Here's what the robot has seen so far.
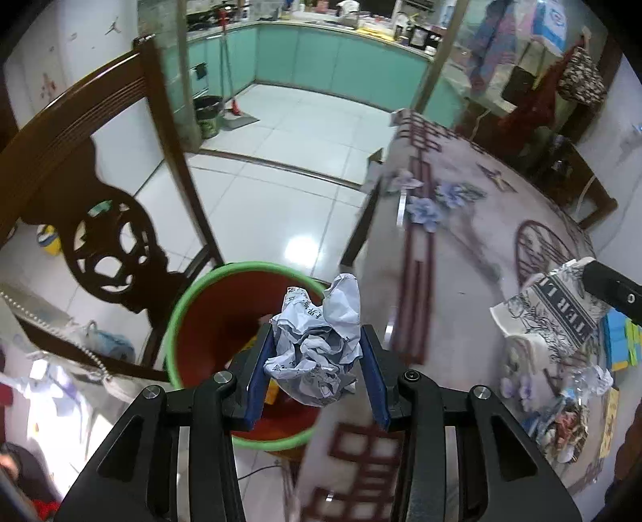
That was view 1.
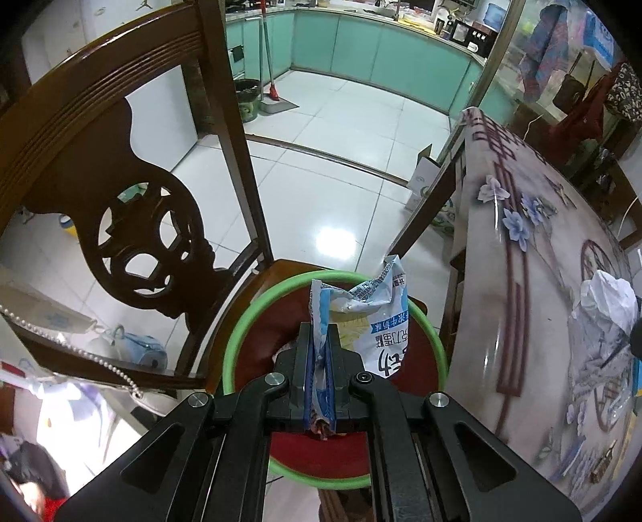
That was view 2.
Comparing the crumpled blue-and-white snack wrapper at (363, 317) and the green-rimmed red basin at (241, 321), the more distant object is the green-rimmed red basin.
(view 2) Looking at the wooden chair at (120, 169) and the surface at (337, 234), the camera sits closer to the wooden chair at (120, 169).
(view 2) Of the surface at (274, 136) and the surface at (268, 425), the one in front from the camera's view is the surface at (268, 425).
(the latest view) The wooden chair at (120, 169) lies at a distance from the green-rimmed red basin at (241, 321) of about 20.6 cm.
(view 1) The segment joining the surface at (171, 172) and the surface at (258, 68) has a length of 254.2 cm.
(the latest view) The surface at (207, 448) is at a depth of 5.3 cm.
